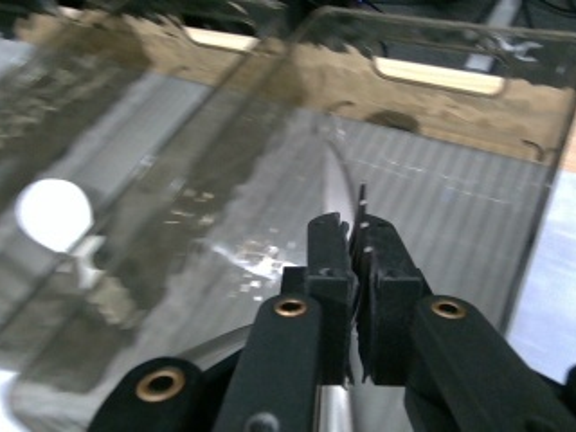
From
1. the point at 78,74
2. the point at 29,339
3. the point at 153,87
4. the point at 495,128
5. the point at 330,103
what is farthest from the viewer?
the point at 78,74

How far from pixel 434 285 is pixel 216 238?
0.127 meters

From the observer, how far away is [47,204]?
28.6cm

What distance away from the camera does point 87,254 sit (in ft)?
0.624

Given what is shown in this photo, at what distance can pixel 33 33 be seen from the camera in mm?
432

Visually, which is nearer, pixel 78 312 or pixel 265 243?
pixel 78 312

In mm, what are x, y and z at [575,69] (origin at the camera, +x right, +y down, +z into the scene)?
(141, -72, 184)

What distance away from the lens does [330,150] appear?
0.910 ft

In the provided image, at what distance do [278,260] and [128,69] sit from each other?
271 millimetres

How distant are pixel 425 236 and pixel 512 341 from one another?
71 millimetres

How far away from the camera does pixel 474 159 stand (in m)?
0.247

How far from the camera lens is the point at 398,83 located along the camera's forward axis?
0.856 feet

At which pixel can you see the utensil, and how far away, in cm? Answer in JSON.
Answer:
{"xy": [341, 171], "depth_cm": 26.3}

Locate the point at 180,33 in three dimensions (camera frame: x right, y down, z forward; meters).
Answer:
(-0.090, -0.154, 0.333)

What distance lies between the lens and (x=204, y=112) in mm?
219

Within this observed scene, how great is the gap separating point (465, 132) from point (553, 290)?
0.371 ft

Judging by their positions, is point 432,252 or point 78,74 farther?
point 78,74

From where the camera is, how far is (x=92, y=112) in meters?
0.363
